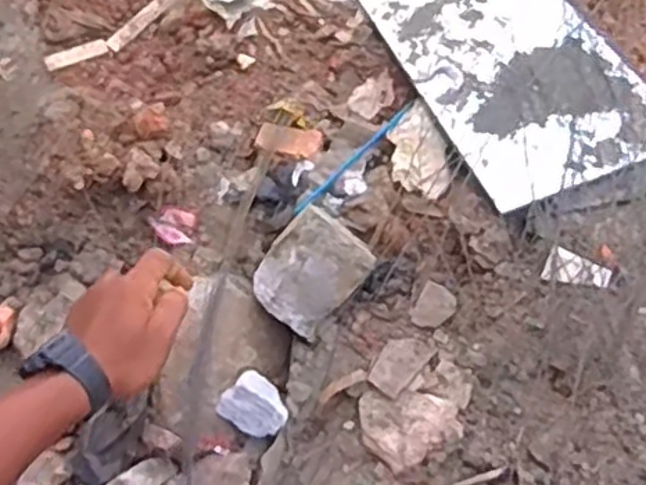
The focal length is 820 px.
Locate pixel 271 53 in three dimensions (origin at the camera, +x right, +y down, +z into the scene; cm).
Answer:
(-7.5, -27.3, 116.8)

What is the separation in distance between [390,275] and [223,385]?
9.71 inches

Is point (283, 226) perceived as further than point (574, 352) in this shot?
Yes

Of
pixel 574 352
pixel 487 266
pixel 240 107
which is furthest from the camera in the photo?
pixel 240 107

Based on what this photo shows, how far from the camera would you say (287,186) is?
104.6 centimetres

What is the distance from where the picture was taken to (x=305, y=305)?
38.93 inches

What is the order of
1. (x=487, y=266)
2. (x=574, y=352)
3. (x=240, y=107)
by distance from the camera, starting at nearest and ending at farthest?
(x=574, y=352)
(x=487, y=266)
(x=240, y=107)

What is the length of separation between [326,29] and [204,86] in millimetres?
202

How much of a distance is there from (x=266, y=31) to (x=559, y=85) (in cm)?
41.7

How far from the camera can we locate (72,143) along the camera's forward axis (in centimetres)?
102.9

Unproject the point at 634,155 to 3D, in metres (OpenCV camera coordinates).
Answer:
(0.361, -0.102, 0.971)

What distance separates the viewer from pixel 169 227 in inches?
40.94

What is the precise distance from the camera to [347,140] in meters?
1.081

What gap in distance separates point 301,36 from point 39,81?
37.9cm

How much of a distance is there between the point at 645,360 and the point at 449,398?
209mm

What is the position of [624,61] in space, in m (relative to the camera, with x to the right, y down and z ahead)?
(0.389, -0.235, 1.072)

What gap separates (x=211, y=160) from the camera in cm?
109.4

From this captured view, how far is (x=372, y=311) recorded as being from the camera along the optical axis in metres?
1.030

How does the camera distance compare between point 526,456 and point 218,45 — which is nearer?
point 526,456

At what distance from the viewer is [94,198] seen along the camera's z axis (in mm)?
1032

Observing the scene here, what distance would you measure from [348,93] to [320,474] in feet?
1.670

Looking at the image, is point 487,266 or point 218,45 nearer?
point 487,266

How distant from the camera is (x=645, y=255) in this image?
0.901 metres
